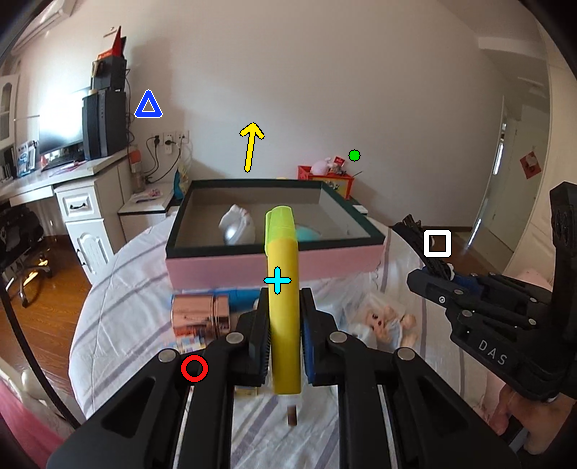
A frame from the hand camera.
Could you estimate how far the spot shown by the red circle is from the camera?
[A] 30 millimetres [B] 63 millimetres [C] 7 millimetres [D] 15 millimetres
[B]
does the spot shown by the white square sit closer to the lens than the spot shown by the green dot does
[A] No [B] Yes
[A]
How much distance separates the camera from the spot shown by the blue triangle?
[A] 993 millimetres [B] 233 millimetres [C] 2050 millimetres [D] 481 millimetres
[A]
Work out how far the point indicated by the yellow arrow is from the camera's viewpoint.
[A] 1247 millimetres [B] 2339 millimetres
[A]
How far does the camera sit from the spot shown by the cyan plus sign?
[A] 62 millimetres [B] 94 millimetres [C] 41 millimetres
[B]
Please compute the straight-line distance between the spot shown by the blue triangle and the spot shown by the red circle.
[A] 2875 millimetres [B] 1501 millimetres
[B]
